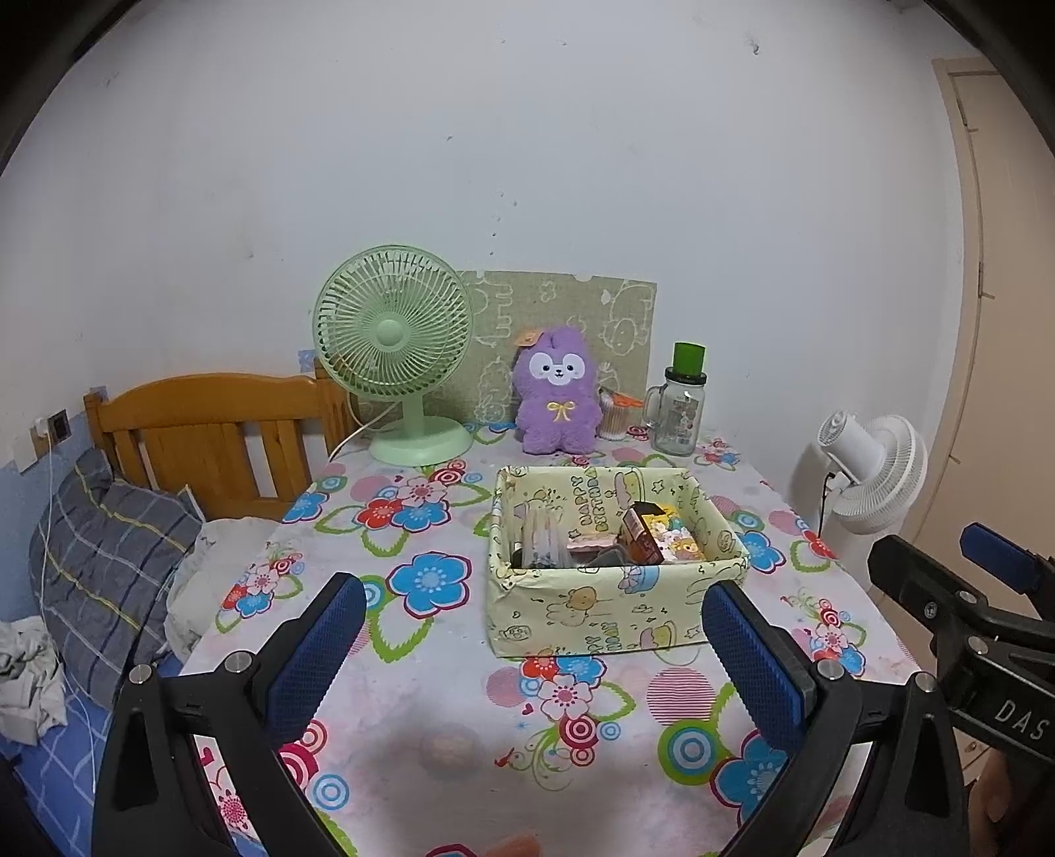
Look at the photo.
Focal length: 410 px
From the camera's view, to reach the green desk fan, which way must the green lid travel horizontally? left
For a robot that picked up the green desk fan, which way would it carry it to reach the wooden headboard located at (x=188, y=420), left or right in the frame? left
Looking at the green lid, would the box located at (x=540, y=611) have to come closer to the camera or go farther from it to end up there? farther
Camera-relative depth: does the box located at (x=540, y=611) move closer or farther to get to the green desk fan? farther
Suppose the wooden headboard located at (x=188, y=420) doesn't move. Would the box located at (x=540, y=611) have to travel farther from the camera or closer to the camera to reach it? farther
